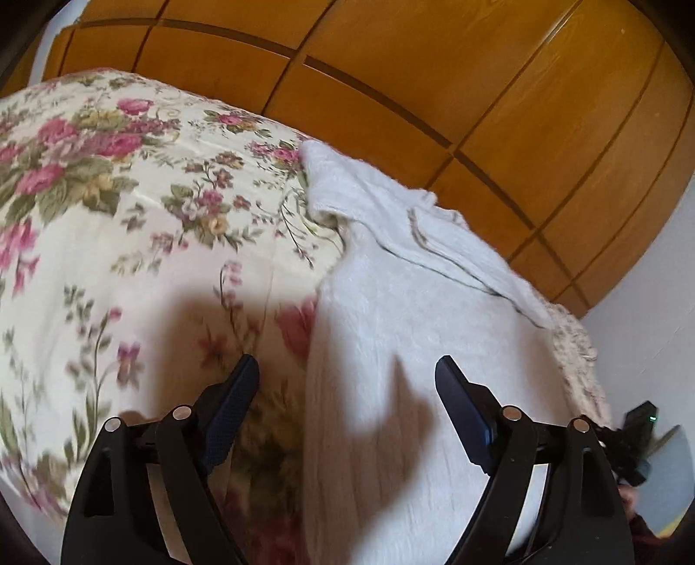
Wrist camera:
Pixel (x=412, y=217) has a depth from the camera of thirty-one centimetres.
In the depth comparison of the white ribbed knit garment at pixel (x=391, y=313) and the floral bedspread at pixel (x=130, y=217), the closer one is the floral bedspread.
From the camera, pixel (x=552, y=177) is more distant than the wooden wardrobe at pixel (x=434, y=87) by eleven centimetres.
Seen from the camera, pixel (x=162, y=348) lies at a depth of nine centimetres.
Measured from the camera, pixel (x=267, y=306) is fourteen centimetres away.
From the lens, pixel (x=213, y=256) is about fourteen centimetres away.
Seen from the camera, pixel (x=299, y=273) lies at a depth of eighteen centimetres.
